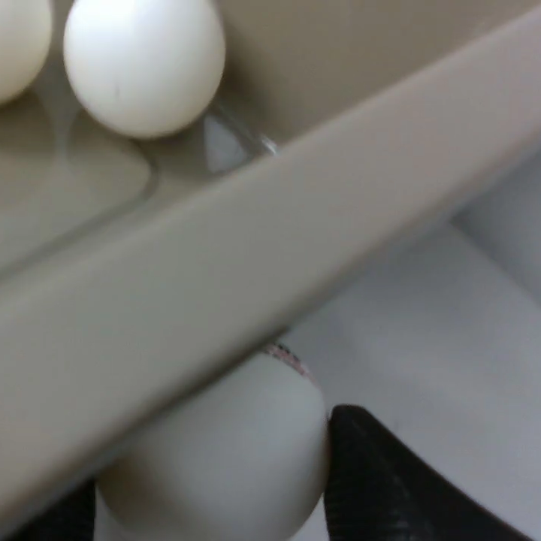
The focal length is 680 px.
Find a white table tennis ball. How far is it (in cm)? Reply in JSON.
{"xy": [143, 43], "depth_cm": 15.4}
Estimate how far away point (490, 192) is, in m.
0.190
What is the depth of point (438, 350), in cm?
16.0
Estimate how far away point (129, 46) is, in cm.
15.4
